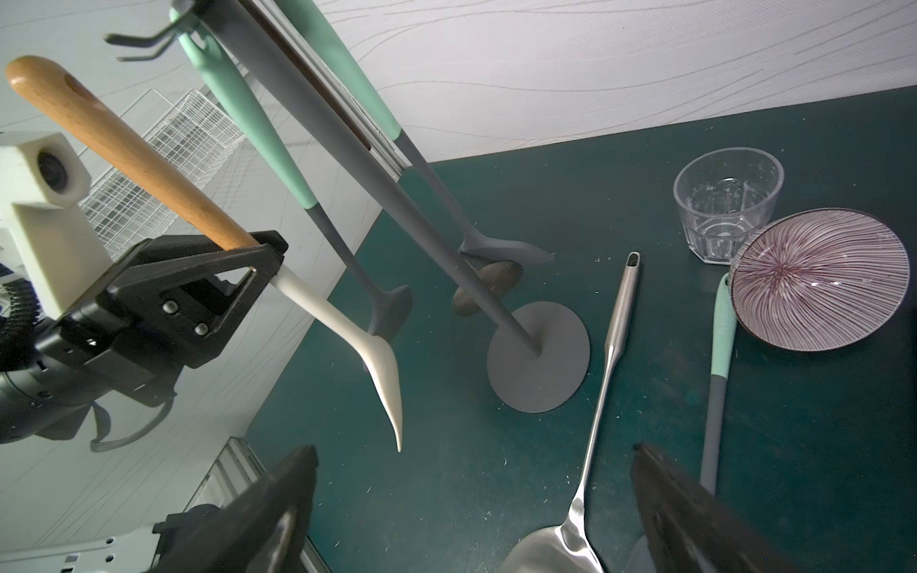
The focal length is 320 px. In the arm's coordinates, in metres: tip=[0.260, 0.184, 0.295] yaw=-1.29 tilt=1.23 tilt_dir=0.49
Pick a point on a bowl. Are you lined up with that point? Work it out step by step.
Bowl: pixel (819, 282)
Going straight down, the gripper lands at: (633, 540)
Gap right in the image: about 0.201 m
Gap up in the image: about 0.151 m
Image right, in the arm's axes = (cos(yaw), sin(yaw)) = (cos(-1.29), sin(-1.29)) = (0.277, -0.961)
Image up, in the arm's axes = (-sin(yaw), cos(yaw)) = (0.961, 0.277)
Move = gap right * image right + gap up * image up = 0.201 * (0.277, -0.961) + 0.151 * (0.961, 0.277) = (0.201, -0.151) m
New position = tip + move = (0.260, 0.184) + (0.201, -0.151) = (0.461, 0.033) m
Length of the move = sqrt(0.201^2 + (-0.151)^2) = 0.251 m
Lined up (within 0.02 m)? 0.251 >= 0.02, so no
